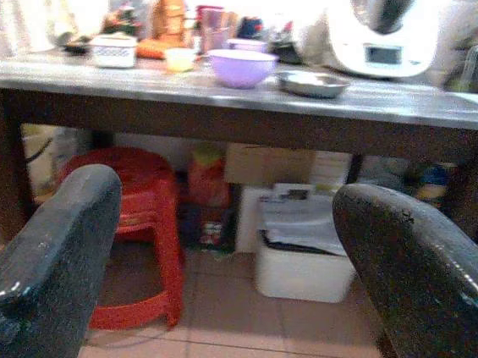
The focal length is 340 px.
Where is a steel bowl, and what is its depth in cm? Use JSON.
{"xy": [302, 83], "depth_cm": 66.0}
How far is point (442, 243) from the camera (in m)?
0.065
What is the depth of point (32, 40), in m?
1.184
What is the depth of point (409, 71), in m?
0.938
